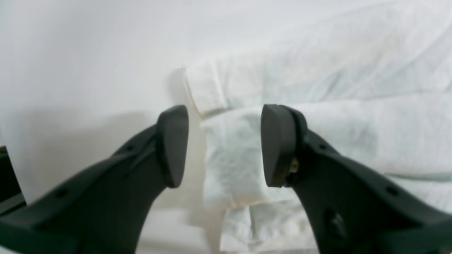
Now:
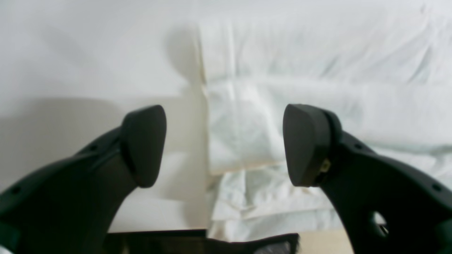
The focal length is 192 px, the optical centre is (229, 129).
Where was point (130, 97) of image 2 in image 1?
hidden
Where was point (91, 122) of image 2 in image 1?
hidden
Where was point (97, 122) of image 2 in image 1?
hidden
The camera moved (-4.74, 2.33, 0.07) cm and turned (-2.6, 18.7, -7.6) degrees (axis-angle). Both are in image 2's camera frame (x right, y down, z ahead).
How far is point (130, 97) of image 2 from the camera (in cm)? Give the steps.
Same point in image 1: hidden, so can't triangulate
Depth by eye ≈ 14.6 cm
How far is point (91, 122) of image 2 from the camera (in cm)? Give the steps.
Same point in image 1: hidden, so can't triangulate
Depth by eye ≈ 15.0 cm
